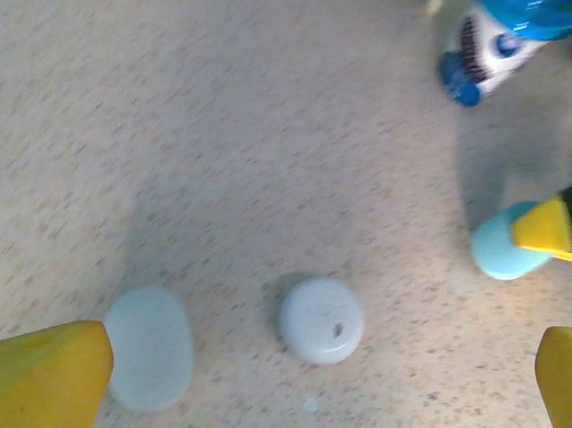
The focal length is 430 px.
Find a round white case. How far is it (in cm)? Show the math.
Location: (322, 320)
Edge pixels: (321, 276), (321, 365)
Size in the image = 365 - 276 = 89 px
Actual size ~ 4.9 cm
Distance from the camera = focal length * actual size / size in the image = 430 * 4.9 / 89 = 23.7 cm
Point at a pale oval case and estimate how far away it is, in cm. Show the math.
Location: (149, 346)
Edge pixels: (144, 287), (154, 409)
Size in the image = sqrt((154 - 144)**2 + (409 - 287)**2) = 122 px
Actual size ~ 5.9 cm
Distance from the camera = focal length * actual size / size in the image = 430 * 5.9 / 122 = 20.8 cm
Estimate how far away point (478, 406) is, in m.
0.252
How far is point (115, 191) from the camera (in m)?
0.271
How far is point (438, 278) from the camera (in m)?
0.292
